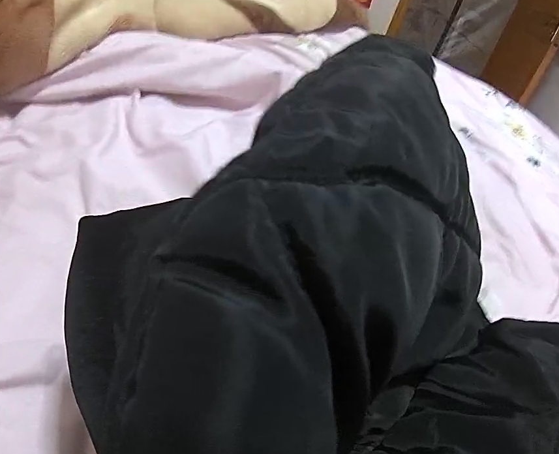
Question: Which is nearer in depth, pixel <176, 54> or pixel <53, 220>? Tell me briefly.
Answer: It looks like pixel <53, 220> is nearer.

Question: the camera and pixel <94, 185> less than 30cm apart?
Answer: Nope

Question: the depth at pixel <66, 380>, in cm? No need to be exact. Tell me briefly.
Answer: Close to 22cm.

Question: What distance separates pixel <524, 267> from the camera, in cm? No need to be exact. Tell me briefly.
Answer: 43cm, roughly.

